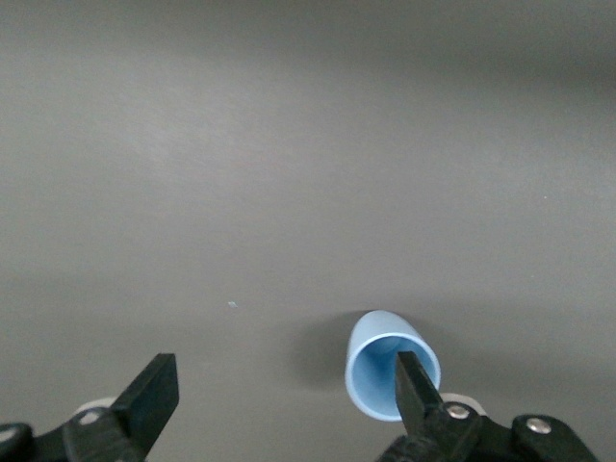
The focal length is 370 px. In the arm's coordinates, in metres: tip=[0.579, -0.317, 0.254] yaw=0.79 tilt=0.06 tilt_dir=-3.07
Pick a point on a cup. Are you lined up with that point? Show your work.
Cup: pixel (381, 334)
Spot straight below the gripper: (312, 279)
Offset right in the picture ~ 0.063 m
Offset up in the picture ~ -0.034 m
Picture right, in the arm's axes = (cos(yaw), sin(yaw)) = (cos(0.79), sin(0.79)) = (0.704, 0.710)
Picture up, in the arm's axes = (-sin(yaw), cos(yaw)) = (-0.710, 0.704)
Move = offset right * picture right + offset up * picture up = 0.063 * (0.704, 0.710) + (-0.034) * (-0.710, 0.704) = (0.068, 0.021) m
New position = tip + move = (0.579, -0.317) + (0.068, 0.021) = (0.647, -0.296) m
Distance to move = sqrt(0.068**2 + 0.021**2) = 0.071 m
Lined up (within 0.02 m)? 0.071 >= 0.02, so no
